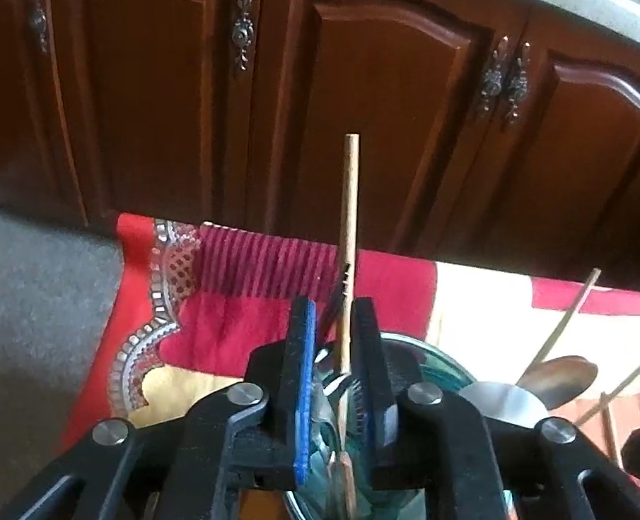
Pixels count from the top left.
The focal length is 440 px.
### Estimate how far from the lens point x=237, y=34 is. (in mm) Roughly is fine. Just the number.
589

### Point x=554, y=43 and point x=531, y=439: which of them is farther from the lens?
point x=554, y=43

### distance camera point x=107, y=163
(in mm) Roughly is fine. Just the number.
781

